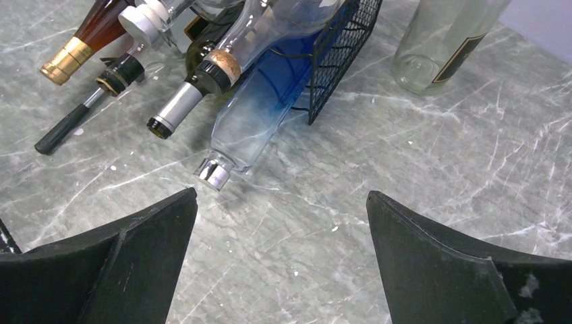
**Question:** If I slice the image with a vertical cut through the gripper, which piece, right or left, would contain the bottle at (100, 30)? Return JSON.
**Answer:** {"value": "left"}

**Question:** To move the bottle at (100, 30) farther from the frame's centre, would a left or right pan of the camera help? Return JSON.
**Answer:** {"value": "right"}

